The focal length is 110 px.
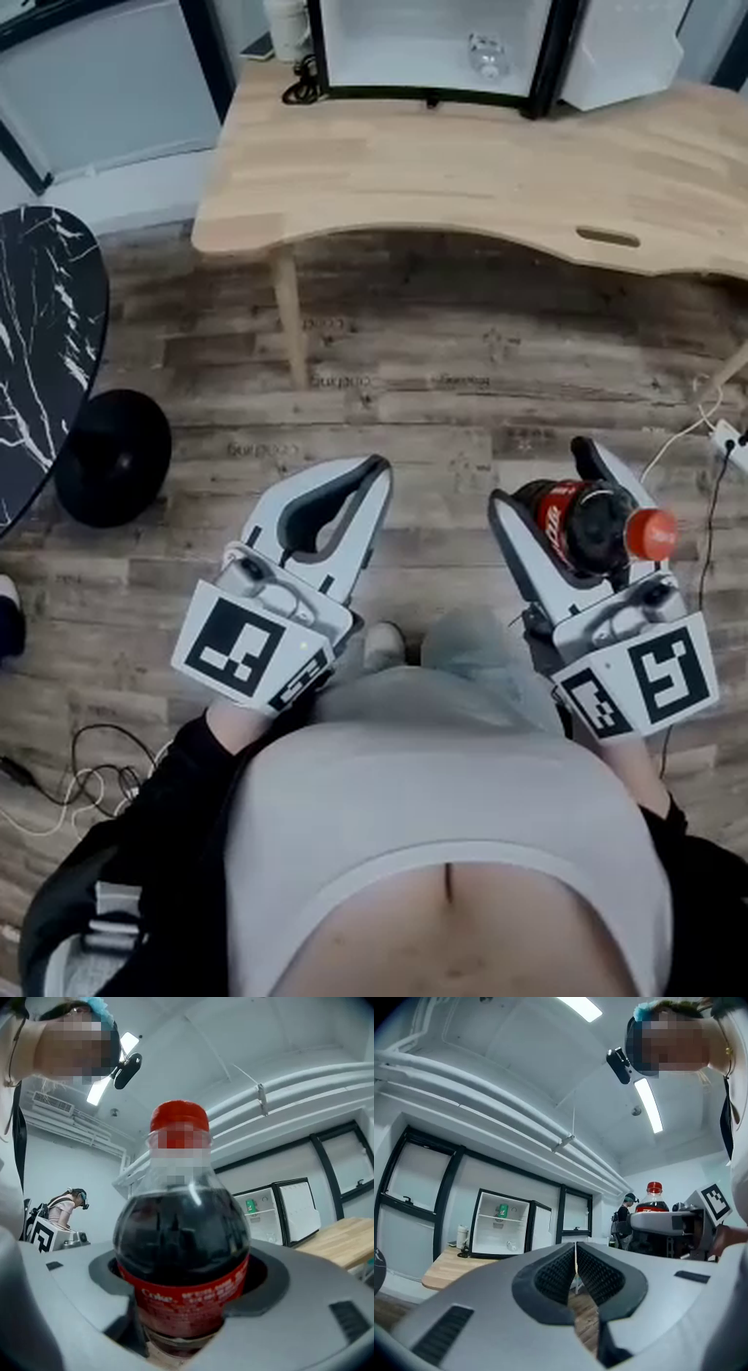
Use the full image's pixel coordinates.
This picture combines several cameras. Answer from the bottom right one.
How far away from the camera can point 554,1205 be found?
6.280 ft

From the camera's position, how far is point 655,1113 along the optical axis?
1.274m

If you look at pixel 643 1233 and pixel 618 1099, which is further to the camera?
pixel 618 1099

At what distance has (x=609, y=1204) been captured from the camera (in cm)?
257.6

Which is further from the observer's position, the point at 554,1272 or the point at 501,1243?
the point at 501,1243

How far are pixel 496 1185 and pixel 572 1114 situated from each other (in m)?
1.998

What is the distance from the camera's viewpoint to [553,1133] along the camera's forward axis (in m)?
1.180

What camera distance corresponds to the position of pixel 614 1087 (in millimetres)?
1464

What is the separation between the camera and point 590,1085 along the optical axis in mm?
1520

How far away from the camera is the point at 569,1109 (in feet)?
6.676

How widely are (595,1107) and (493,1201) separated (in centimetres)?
238.2

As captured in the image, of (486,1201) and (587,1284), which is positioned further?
(486,1201)

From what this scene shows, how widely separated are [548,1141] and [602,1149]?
1.924 meters

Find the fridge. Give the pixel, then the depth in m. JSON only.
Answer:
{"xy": [503, 1233], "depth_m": 0.894}

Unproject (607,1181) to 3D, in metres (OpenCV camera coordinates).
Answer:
(1.034, -0.058, 2.280)

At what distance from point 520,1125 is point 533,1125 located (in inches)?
5.68

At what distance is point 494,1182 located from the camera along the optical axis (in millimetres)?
1401

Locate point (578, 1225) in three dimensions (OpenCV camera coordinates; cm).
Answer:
(34.9, 86.7, 219.3)
